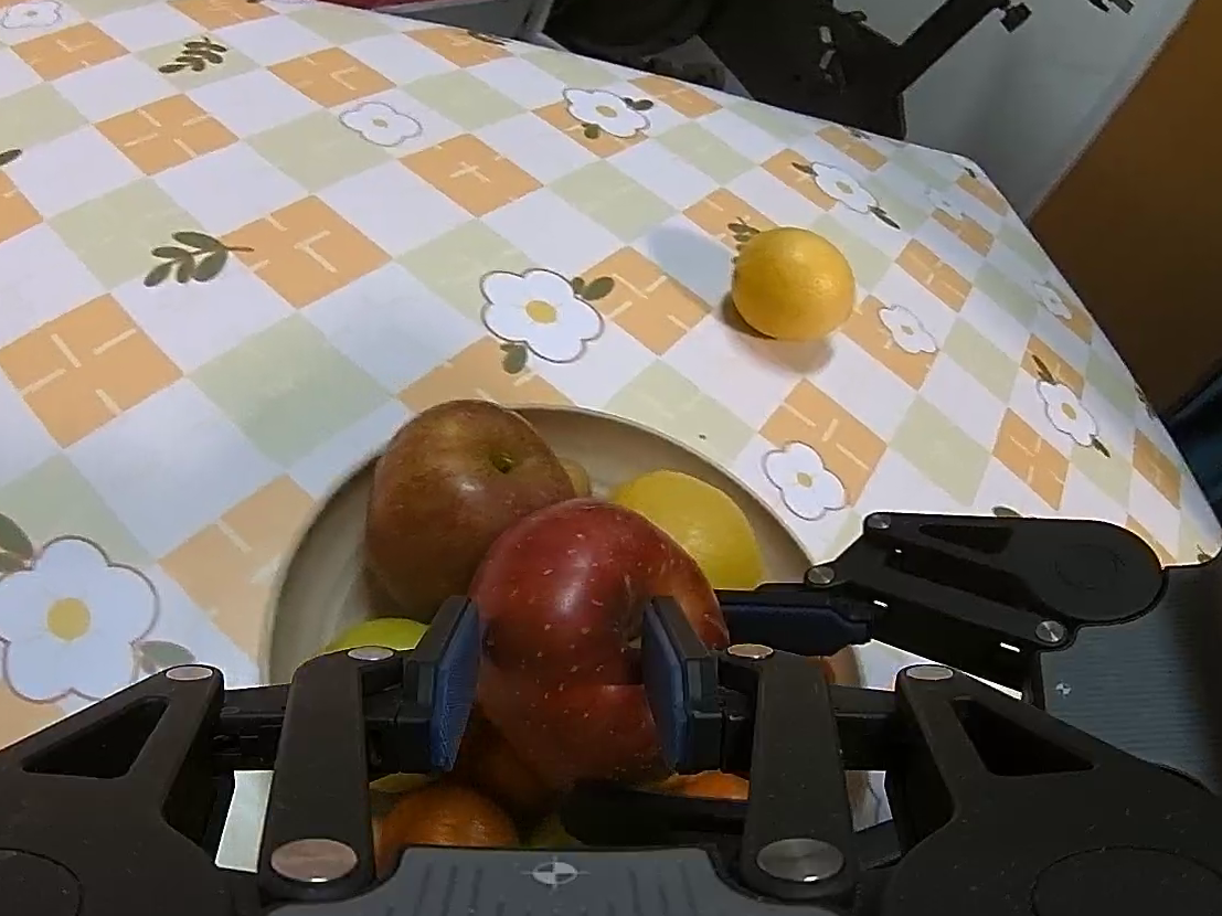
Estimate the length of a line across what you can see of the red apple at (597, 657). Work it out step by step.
Actual span ~ 5.8 cm
Opposite edges: (595, 780), (601, 500)
Span in the image = sqrt((601 - 595)**2 + (780 - 500)**2) = 280 px
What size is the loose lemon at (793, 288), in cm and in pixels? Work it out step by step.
Actual span ~ 5.5 cm
Opposite edges: (785, 341), (804, 228)
Span in the image = sqrt((804 - 785)**2 + (341 - 228)**2) = 115 px
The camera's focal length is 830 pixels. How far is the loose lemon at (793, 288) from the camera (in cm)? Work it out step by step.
Depth = focal length * actual span / span in the image = 830 * 5.5 / 115 = 39.7 cm
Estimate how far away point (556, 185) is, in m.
0.421
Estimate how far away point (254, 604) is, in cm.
23.7
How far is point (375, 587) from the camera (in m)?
0.238
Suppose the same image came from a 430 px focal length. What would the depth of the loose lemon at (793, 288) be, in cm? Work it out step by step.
Depth = focal length * actual span / span in the image = 430 * 5.5 / 115 = 20.6 cm
